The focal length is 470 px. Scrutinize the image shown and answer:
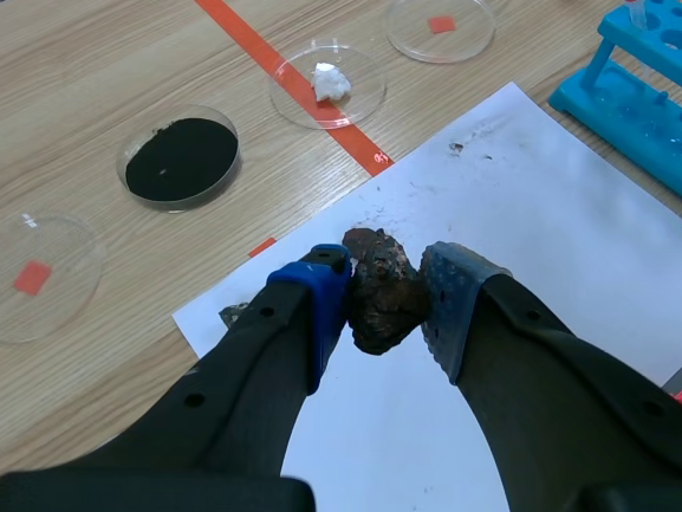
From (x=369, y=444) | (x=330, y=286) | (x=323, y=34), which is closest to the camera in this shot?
(x=330, y=286)

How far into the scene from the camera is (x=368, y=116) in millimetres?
353

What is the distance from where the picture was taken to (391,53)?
0.383 meters

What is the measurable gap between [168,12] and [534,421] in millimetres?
458

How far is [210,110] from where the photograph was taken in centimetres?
36.3

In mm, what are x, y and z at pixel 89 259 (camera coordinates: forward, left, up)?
(306, 166, -2)

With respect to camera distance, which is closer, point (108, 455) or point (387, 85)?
point (108, 455)

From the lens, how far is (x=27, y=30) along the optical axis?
418mm

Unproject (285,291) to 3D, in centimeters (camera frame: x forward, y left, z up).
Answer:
(11.3, 1.3, -0.9)

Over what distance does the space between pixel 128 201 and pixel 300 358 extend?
0.856 ft

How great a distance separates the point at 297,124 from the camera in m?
0.352

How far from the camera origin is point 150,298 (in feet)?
0.956

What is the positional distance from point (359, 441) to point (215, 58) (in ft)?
1.057

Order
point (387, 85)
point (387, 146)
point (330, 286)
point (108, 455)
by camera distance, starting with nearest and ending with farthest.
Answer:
1. point (108, 455)
2. point (330, 286)
3. point (387, 146)
4. point (387, 85)

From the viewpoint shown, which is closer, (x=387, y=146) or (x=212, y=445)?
(x=212, y=445)

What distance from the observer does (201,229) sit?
0.313 metres

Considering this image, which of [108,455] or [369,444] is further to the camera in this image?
[369,444]

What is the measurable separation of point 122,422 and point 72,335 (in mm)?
66

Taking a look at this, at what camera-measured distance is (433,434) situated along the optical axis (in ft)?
0.804

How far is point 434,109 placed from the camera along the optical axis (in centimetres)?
35.3

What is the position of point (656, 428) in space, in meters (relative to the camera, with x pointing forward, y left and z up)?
(0.069, -0.048, -0.026)

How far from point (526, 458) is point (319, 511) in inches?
6.53

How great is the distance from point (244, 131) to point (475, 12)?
0.227 m
